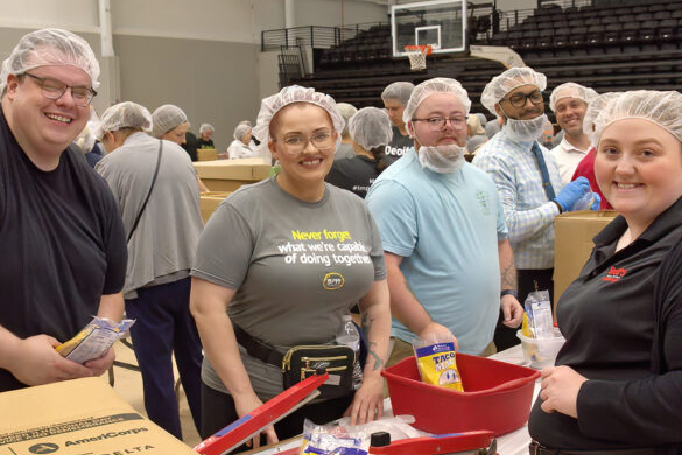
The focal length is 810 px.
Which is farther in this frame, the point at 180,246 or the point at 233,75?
the point at 233,75

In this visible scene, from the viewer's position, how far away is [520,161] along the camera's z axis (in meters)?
3.14

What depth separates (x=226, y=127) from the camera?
1765cm

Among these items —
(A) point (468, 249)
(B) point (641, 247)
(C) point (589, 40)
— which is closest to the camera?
(B) point (641, 247)

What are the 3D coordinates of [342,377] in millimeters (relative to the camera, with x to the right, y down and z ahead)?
(4, 364, 1956)

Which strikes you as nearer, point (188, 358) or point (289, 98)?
point (289, 98)

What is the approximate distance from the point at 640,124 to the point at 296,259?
89cm

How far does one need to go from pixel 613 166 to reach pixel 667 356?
35cm

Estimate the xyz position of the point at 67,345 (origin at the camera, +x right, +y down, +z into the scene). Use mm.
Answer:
(-497, 218, 1527)

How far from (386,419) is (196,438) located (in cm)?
240

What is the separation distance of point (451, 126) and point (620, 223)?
42.3 inches

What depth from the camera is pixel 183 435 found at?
405 cm

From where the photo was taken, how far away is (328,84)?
55.1ft

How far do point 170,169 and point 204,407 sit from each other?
1.75 meters

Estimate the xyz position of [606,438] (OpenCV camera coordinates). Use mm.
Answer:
(436, 345, 1280)

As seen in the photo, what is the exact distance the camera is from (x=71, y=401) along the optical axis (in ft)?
4.42

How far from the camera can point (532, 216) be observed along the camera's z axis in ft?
9.67

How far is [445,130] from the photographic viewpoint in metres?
2.48

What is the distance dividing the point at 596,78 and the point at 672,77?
1.21 m

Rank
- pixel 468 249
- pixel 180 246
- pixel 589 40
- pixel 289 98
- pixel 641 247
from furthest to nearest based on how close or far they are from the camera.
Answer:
pixel 589 40 → pixel 180 246 → pixel 468 249 → pixel 289 98 → pixel 641 247

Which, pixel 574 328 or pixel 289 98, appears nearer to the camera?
pixel 574 328

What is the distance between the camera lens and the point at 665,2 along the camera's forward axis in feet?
45.0

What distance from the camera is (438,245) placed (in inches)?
94.0
